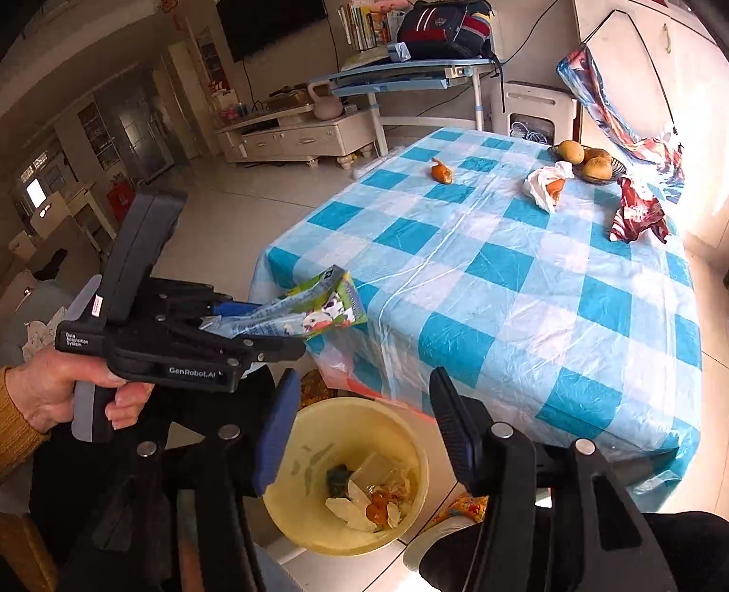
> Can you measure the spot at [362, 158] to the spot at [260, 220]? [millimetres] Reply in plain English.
Straight line: 740 mm.
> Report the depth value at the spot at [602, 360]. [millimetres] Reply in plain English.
Maybe 162 mm.
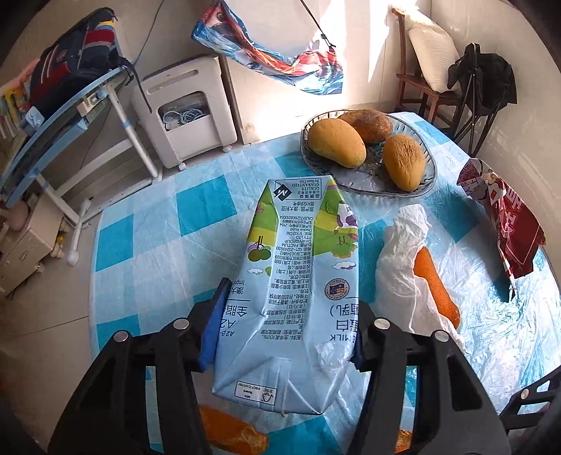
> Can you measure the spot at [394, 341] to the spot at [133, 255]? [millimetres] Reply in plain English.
Straight line: 214 mm.
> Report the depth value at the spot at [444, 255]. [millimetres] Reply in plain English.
Maybe 144 mm.
